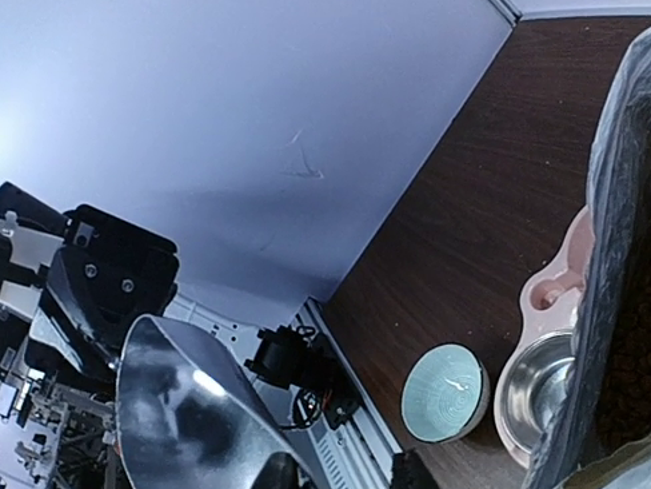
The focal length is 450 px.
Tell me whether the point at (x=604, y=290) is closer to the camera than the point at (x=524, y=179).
yes

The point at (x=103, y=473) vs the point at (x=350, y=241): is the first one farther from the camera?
yes

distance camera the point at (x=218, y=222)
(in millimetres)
792 mm

